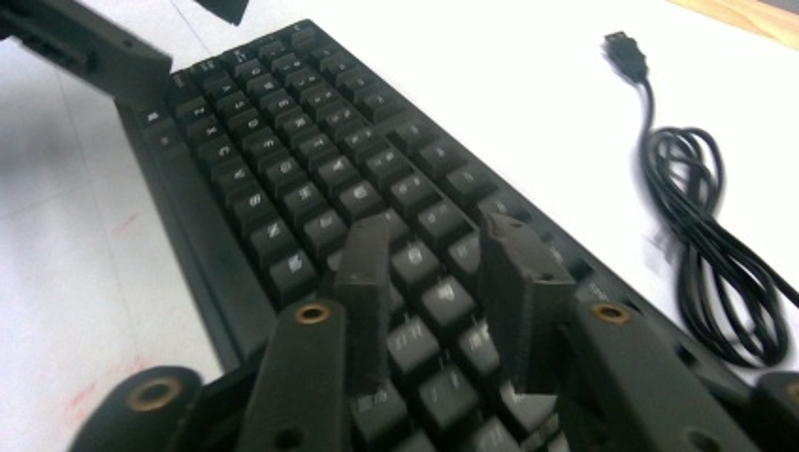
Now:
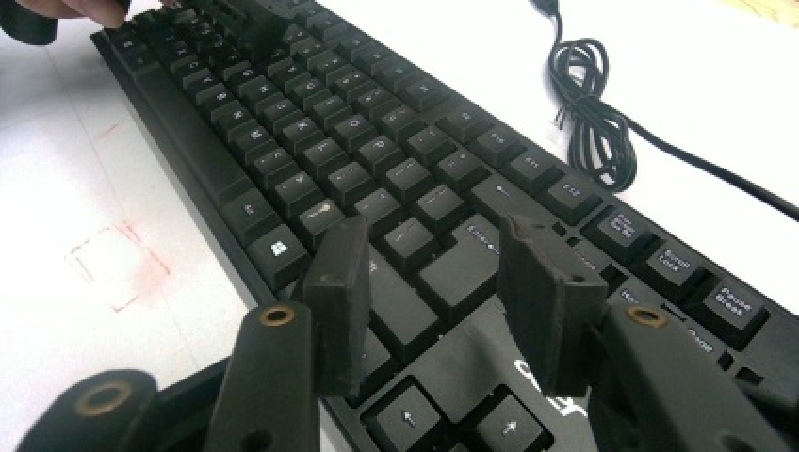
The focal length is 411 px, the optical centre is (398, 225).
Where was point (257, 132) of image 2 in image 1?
[295, 260]
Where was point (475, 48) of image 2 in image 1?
[549, 125]
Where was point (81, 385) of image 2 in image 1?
on the gripper
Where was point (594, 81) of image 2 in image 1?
[705, 189]
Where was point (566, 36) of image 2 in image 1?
[660, 116]
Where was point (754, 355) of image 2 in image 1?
out of view
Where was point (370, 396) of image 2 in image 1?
out of view
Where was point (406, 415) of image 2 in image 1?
out of view
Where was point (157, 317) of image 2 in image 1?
out of view
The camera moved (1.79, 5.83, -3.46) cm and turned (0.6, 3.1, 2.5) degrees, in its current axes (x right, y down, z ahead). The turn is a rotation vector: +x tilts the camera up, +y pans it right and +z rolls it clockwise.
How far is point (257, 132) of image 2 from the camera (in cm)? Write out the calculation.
Match in image 1: (295, 260)
Lens distortion: small
With the camera's turn undone = (295, 260) rotated by (-0.6, -3.1, -2.5) degrees = (273, 270)
Shift in y = 270 - 132 = 138 px
Pixels from centre = 270 - 225 = 45 px
Depth = (focal length · move down - pixels from centre · move ahead) / shift = (411 · 5.83 - 45 · (-3.46)) / 138 = (2396.13 - (-155.7)) / 138 = 2551.83 / 138 = 18.5 cm
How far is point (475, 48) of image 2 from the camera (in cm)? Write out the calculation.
Match in image 1: (549, 125)
Lens distortion: small
With the camera's turn undone = (549, 125) rotated by (-0.6, -3.1, -2.5) degrees = (520, 125)
Shift in y = 125 - 48 = 77 px
Pixels from centre = 125 - 225 = -100 px
Depth = (focal length · move down - pixels from centre · move ahead) / shift = (411 · 5.83 - (-100) · (-3.46)) / 77 = (2396.13 - 346) / 77 = 2050.13 / 77 = 26.6 cm
